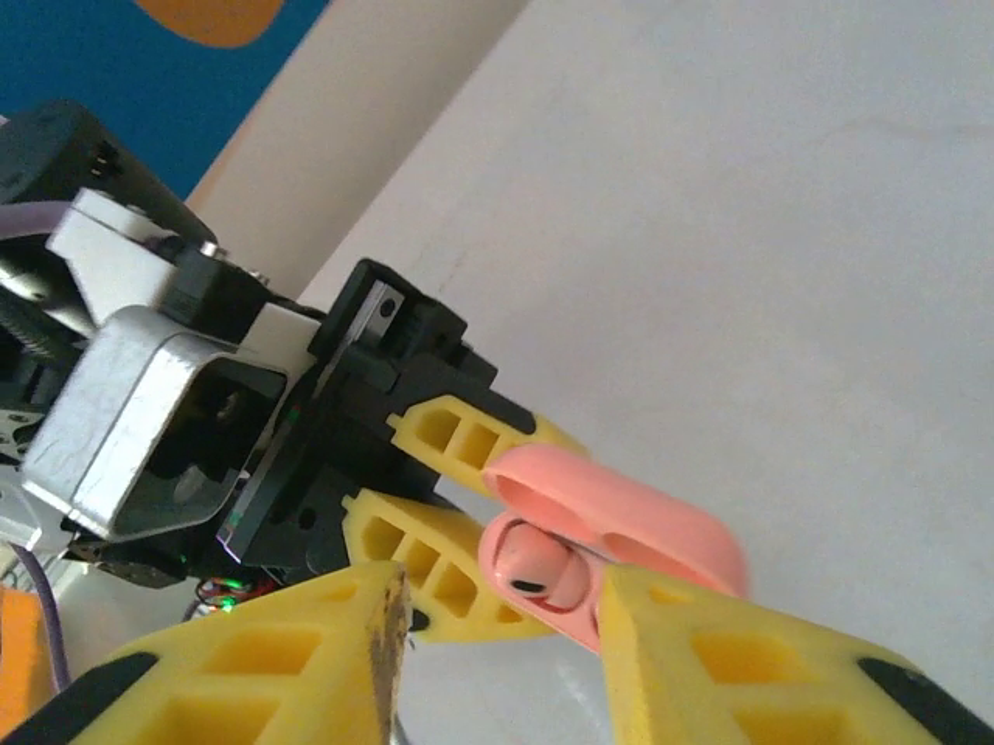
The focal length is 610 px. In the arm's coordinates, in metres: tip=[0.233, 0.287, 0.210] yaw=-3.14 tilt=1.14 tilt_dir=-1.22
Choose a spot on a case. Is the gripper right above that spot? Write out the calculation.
Case: pixel (622, 520)
Going straight down, the gripper lands at: (816, 686)
Gap right in the image ≈ 0.008 m (measured parallel to the ground, though from here the point appears left of the landing spot)
Gap up in the image ≈ 0.017 m
Image right, in the arm's axes = (cos(yaw), sin(yaw)) = (cos(-3.14), sin(-3.14)) = (-1.000, -0.002)
Image up, in the arm's axes = (-sin(yaw), cos(yaw)) = (0.002, -1.000)
Move = gap right * image right + gap up * image up = 0.008 * (-1.000, -0.002) + 0.017 * (0.002, -1.000) = (-0.008, -0.017) m
Target = tip + move = (0.233, 0.287) + (-0.008, -0.017) = (0.225, 0.270) m
Distance to move = sqrt((-0.008)^2 + (-0.017)^2) = 0.019 m
Lined up (within 0.02 m)? 0.019 < 0.02, so yes
